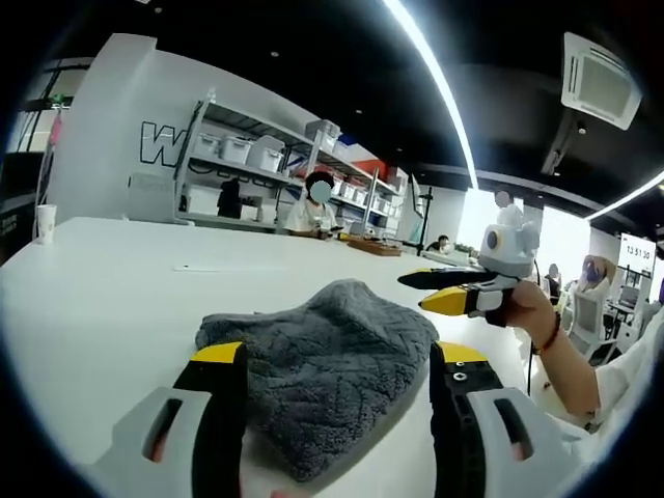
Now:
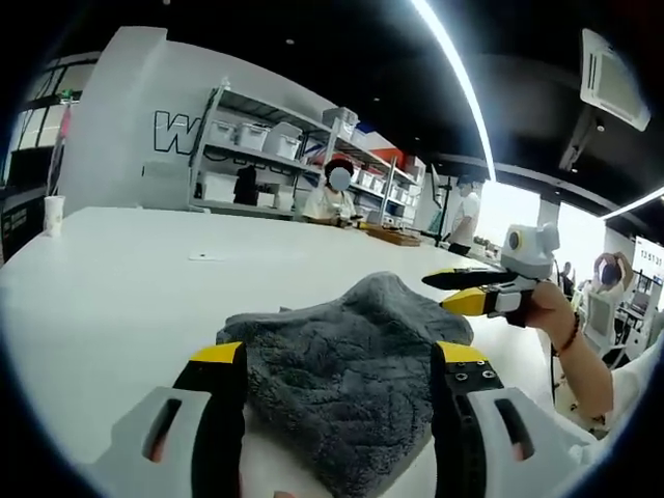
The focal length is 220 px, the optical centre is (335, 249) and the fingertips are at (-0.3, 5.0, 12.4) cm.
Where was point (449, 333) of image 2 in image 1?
[407, 334]
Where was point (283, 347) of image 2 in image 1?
[250, 342]
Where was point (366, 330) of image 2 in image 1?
[327, 330]
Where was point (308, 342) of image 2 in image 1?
[272, 339]
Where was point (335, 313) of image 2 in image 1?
[300, 316]
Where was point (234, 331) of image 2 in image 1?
[209, 328]
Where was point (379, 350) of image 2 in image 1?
[337, 347]
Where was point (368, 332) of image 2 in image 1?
[329, 332]
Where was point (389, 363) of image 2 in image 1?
[344, 358]
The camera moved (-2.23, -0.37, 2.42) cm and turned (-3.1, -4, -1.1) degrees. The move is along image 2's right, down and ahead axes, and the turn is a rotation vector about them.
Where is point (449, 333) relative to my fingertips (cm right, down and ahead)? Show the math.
Same point in image 1: (407, 334)
Lens distortion: too large to triangulate
Depth by eye ≈ 18.0 cm
Right of the camera ≈ 11.0 cm
Down from the camera ≈ 8.1 cm
From the fingertips = (right, down, depth) - fingertips = (11.0, 8.1, 18.0) - (-0.3, 5.0, 12.4) = (11.3, 3.1, 5.6) cm
Between the fingers? no
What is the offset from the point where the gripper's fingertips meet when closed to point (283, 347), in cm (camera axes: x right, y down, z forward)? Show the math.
Same point in image 1: (250, 342)
Lens distortion: too large to triangulate
Depth by eye ≈ 14.0 cm
Right of the camera ≈ -3.7 cm
Down from the camera ≈ 6.9 cm
From the fingertips = (right, down, depth) - fingertips = (-3.7, 6.9, 14.0) - (-0.3, 5.0, 12.4) = (-3.4, 1.9, 1.6) cm
Between the fingers? no
